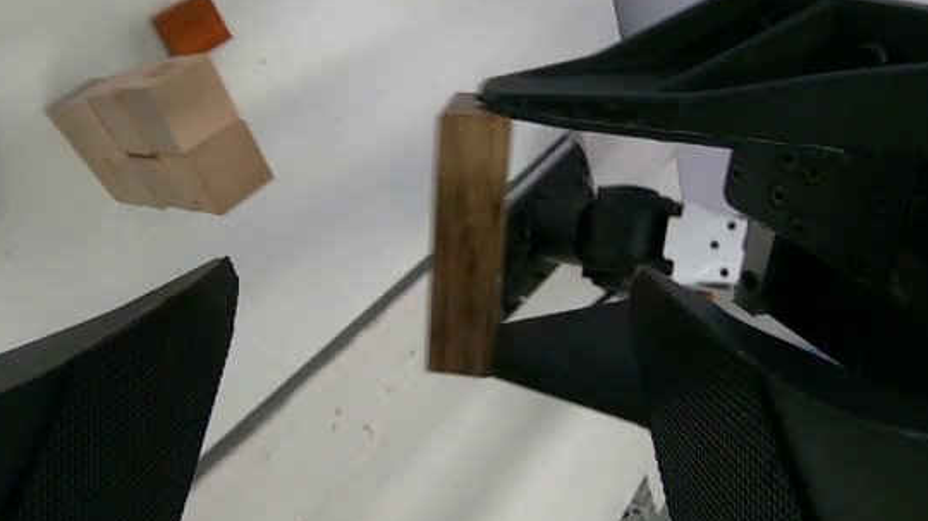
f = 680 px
Query: If you crop this photo from the bottom edge upward, is the long brown block at column 471, row 134 the last of the two to be cut away, compared with the reddish-brown block at column 189, row 26?
Result: No.
Query: Is the list [the long brown block at column 471, row 134, the reddish-brown block at column 189, row 26] already sorted by image x from smallest to largest, with x growing rightward?
Result: No.
Query: If a cloth is pulled across the picture starting from the right edge, which gets covered first: the long brown block at column 471, row 134 or the reddish-brown block at column 189, row 26?
Result: The long brown block.
Query: Working up from the photo's lower edge, would the long brown block at column 471, row 134 be met sooner than the reddish-brown block at column 189, row 26?
Result: Yes.
Query: Assuming the long brown block at column 471, row 134 and the reddish-brown block at column 189, row 26 were identical in real size, which would cover more pixels, the long brown block at column 471, row 134 or the reddish-brown block at column 189, row 26?
Result: The long brown block.
